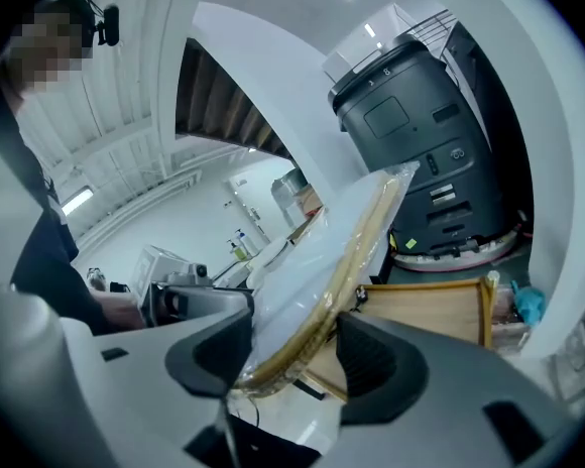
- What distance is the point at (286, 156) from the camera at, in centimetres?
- Close to 274.4 cm.
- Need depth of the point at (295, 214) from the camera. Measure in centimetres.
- Depth: 157.0 cm.
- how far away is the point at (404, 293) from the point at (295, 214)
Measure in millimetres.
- roughly 1335 mm
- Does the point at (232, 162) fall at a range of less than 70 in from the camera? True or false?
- false
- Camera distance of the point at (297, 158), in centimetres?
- Roughly 70.9 cm.
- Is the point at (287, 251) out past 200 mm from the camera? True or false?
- true
